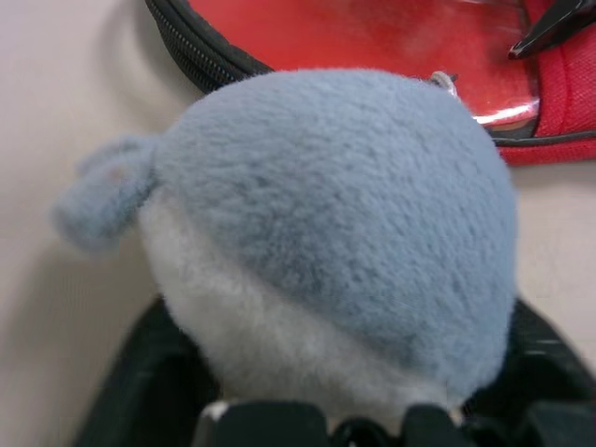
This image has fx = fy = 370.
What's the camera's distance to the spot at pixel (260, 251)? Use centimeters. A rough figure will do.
6 cm

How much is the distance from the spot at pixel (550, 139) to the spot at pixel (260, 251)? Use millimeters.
136 mm

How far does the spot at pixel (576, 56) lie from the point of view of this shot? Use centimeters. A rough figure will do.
14 cm

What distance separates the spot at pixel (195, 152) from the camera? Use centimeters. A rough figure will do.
6 cm

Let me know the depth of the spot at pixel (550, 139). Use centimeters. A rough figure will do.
14 cm

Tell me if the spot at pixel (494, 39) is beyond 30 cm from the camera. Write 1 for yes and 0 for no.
0

